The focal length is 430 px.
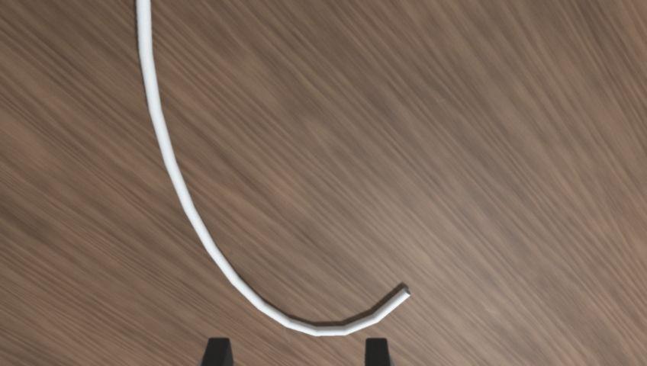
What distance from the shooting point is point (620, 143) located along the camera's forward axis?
25.4 centimetres

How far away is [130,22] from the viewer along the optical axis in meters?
0.222

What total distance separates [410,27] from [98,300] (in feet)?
0.923

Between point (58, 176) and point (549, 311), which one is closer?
point (58, 176)

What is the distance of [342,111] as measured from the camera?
0.245 m

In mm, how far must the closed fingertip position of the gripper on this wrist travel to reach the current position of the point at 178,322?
228

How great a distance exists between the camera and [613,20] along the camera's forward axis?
0.729 feet

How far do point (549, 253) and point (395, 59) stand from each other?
17.4 centimetres

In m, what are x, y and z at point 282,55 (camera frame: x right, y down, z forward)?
(-0.022, -0.069, 0.230)

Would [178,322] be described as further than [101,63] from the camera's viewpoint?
Yes

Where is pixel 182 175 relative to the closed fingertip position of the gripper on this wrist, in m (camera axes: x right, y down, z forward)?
(-0.080, -0.053, 0.139)

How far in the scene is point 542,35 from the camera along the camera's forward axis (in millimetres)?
226

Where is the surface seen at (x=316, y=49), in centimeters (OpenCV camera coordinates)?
(-0.4, -7.2, 22.9)

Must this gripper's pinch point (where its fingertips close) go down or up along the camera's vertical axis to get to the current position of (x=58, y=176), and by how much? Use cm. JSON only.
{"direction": "up", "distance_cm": 5.3}

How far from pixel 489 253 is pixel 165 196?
0.218 m

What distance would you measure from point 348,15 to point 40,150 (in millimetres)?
197

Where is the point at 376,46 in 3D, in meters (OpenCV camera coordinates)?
(0.028, -0.073, 0.228)

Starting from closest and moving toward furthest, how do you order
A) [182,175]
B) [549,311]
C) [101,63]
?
[101,63] → [182,175] → [549,311]

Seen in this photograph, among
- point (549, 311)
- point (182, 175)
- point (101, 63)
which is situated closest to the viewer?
point (101, 63)

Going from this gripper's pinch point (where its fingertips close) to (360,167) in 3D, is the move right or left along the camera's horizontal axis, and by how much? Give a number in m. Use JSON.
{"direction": "right", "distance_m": 0.030}

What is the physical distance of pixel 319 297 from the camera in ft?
1.015

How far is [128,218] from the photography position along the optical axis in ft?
0.912

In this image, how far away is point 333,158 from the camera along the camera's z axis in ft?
0.847

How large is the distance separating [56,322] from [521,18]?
1.219ft

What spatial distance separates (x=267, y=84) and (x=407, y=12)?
3.29 inches

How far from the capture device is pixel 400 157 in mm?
258

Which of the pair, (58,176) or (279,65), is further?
(58,176)
